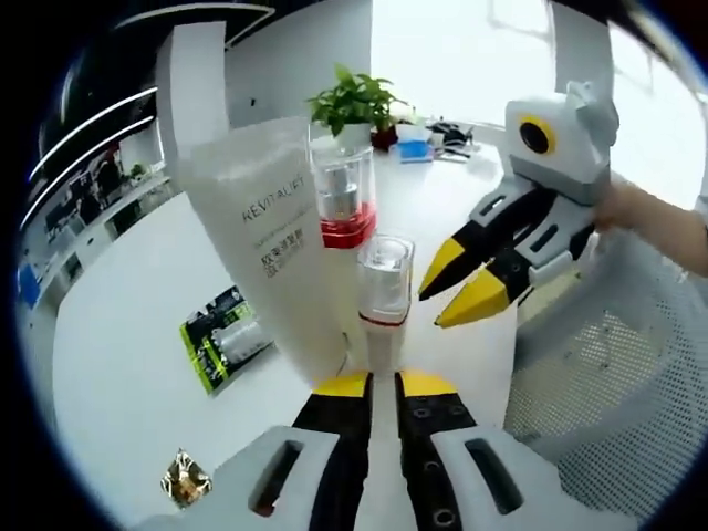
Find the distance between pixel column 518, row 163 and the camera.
The camera is separated from pixel column 518, row 163 by 13.7cm.
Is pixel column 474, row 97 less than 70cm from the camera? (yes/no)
No
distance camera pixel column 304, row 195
Pixel column 304, row 195 appears at a camera distance of 8.7cm.
